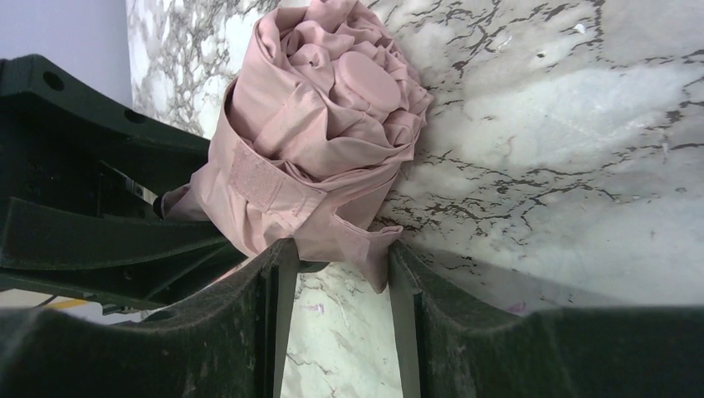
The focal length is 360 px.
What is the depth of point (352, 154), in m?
0.112
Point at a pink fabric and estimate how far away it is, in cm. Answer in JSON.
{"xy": [321, 122], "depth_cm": 10.1}
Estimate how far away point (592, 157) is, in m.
0.095
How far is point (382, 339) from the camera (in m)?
0.164
